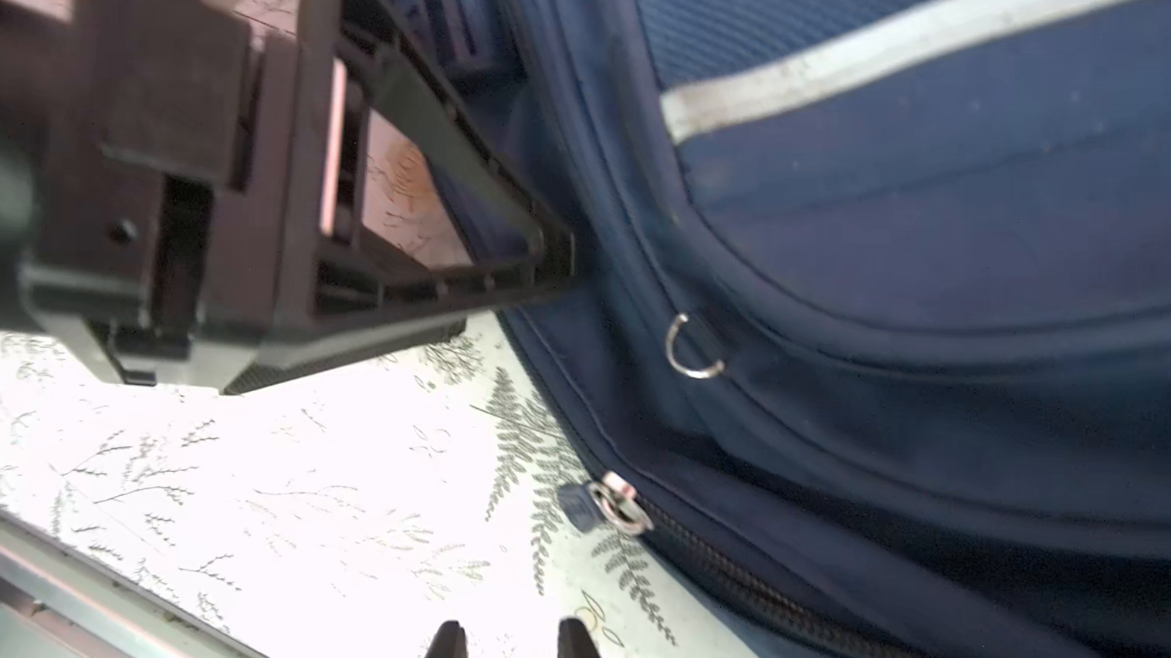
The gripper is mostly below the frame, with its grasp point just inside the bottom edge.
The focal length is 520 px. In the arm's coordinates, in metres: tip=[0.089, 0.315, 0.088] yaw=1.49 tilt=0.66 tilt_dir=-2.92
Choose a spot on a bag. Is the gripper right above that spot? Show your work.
Bag: at (888, 138)
Going straight down, the gripper lands at: (560, 559)
Gap right in the image ≈ 0.068 m
Gap up in the image ≈ 0.084 m
Image right, in the arm's axes = (cos(yaw), sin(yaw)) = (cos(1.49), sin(1.49)) = (0.081, 0.997)
Image up, in the arm's axes = (-sin(yaw), cos(yaw)) = (-0.997, 0.081)
Move = gap right * image right + gap up * image up = 0.068 * (0.081, 0.997) + 0.084 * (-0.997, 0.081) = (-0.078, 0.075) m
Target = tip + move = (0.089, 0.315) + (-0.078, 0.075) = (0.011, 0.390) m
Distance to move = sqrt((-0.078)^2 + 0.075^2) = 0.108 m
Lined up (within 0.02 m)? 0.108 >= 0.02, so no
